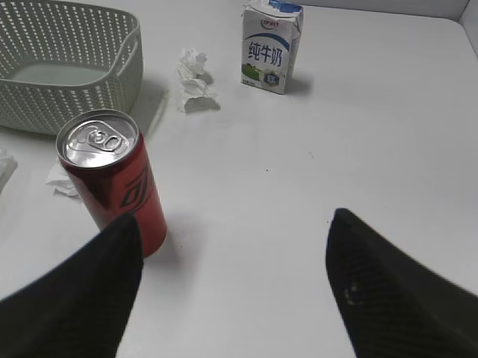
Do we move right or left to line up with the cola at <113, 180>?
Should be left.
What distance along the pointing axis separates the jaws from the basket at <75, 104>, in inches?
Approx. 10.5 inches.
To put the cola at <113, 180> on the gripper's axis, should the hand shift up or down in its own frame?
It's down in the gripper's frame.
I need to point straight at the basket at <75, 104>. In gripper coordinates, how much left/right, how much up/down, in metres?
Shift 0.157 metres left and 0.024 metres down.
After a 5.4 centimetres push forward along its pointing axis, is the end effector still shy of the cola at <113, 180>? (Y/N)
Y
